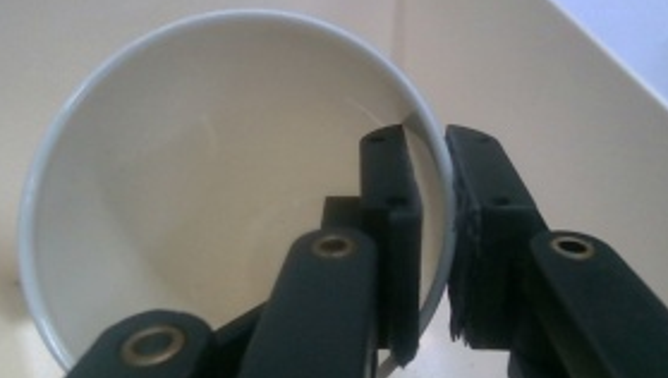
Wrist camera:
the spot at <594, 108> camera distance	14.8 cm
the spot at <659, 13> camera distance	36.7 cm
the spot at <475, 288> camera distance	8.5 cm
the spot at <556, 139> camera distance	16.9 cm
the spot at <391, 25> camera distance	24.1 cm
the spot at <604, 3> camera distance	37.3 cm
